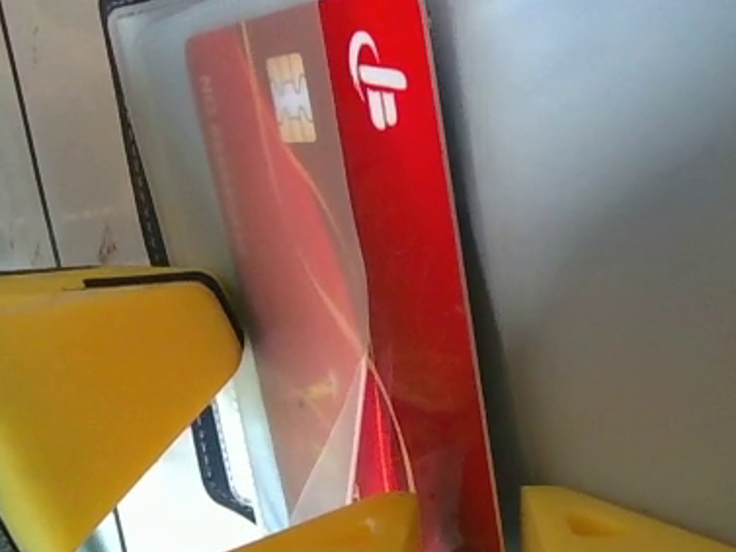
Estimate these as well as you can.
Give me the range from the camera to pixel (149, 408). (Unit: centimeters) Around 11.0 centimeters.
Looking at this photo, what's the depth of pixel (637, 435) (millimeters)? Around 77 millimeters.
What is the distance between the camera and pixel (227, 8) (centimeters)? Roughly 10.1 centimeters from the viewpoint.
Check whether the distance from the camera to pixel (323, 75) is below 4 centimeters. no
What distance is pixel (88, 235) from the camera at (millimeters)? The camera is 192 millimeters from pixel (88, 235).
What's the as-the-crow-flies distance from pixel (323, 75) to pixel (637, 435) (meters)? My estimate is 0.052 meters.
